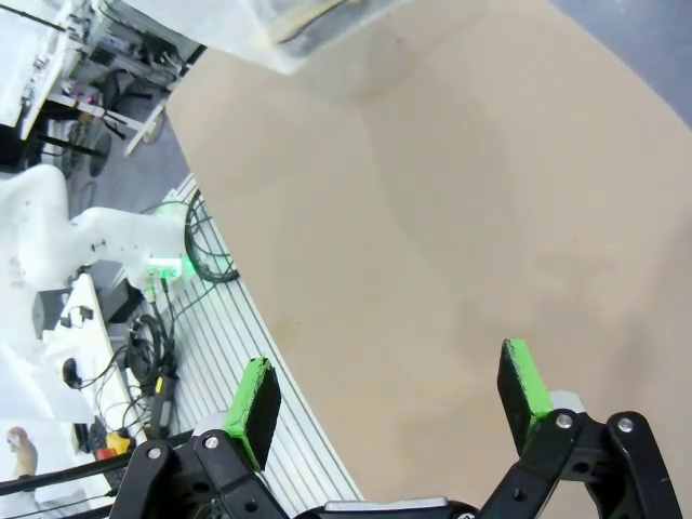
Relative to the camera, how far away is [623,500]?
6.0 cm

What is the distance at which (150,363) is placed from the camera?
2.258 feet

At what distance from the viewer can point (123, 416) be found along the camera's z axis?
0.690 m

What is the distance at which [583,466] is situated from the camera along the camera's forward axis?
0.254ft

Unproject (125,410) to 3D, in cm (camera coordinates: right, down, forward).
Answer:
(-43.6, 28.4, 68.9)

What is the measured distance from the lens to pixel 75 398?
692 millimetres

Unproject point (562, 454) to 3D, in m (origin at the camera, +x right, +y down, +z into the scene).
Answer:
(0.048, 0.040, 0.070)

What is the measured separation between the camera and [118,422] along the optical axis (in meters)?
0.693

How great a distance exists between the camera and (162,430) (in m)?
0.661

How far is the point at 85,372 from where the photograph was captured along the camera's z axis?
2.508ft

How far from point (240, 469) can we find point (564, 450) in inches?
2.84

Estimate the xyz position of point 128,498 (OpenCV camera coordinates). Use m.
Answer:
(-0.048, 0.051, 0.069)

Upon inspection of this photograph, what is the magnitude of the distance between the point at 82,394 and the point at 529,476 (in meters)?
0.935

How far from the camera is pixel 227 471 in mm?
78
